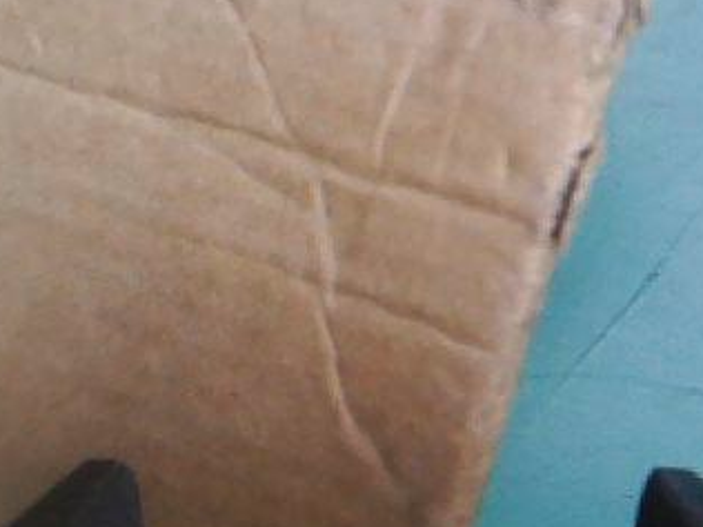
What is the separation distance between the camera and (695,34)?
20.6 cm

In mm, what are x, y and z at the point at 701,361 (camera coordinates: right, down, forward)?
(70, 19, 217)

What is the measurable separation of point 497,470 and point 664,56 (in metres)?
0.089

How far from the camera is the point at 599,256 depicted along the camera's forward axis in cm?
21.6

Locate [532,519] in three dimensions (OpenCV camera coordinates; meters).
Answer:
(0.037, 0.053, 0.226)

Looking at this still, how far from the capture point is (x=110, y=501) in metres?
0.109

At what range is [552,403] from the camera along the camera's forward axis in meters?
0.221

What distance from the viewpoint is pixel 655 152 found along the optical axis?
211mm

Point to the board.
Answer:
[112, 105]

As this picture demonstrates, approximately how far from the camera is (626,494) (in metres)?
0.224

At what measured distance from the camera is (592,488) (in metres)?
0.224

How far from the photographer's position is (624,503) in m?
0.224
